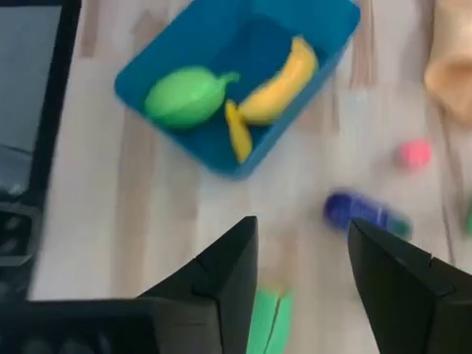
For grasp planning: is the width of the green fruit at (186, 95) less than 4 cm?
No.

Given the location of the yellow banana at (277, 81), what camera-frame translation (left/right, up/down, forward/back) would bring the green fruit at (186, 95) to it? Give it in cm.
7.6 cm to the right, then 1.8 cm up, then 2.1 cm forward.

